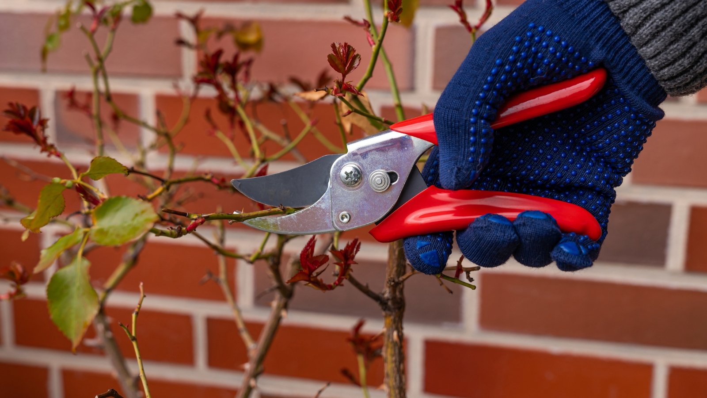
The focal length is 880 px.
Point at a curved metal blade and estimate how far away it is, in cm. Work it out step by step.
Pixel: (290, 185)
Opposite edges: (245, 195), (341, 155)
Apparent span = √((341 − 245)² + (195 − 155)²) = 104 px
Actual span ≈ 5.9 cm
Distance = focal length × actual span ÷ apparent span = 880 × 5.9 ÷ 104 = 49.9 cm
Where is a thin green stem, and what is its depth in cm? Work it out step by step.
Pixel: (374, 53)
Opposite edges: (362, 89), (387, 5)
Apparent span = √((387 − 362)² + (89 − 5)²) = 88 px
Actual span ≈ 4.8 cm
Distance = focal length × actual span ÷ apparent span = 880 × 4.8 ÷ 88 = 48.0 cm
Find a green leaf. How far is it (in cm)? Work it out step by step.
Pixel: (72, 300)
Opposite edges: (72, 261), (73, 350)
Apparent span = √((73 − 72)² + (350 − 261)²) = 89 px
Actual span ≈ 4.4 cm
Distance = focal length × actual span ÷ apparent span = 880 × 4.4 ÷ 89 = 43.5 cm
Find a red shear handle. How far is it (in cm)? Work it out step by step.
Pixel: (474, 207)
Opposite edges: (370, 230), (587, 211)
Apparent span = √((587 − 370)² + (230 − 211)²) = 218 px
Actual span ≈ 12.1 cm
Distance = focal length × actual span ÷ apparent span = 880 × 12.1 ÷ 218 = 48.8 cm
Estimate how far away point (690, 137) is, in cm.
69.6
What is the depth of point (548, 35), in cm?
48.0
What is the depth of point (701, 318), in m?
0.72
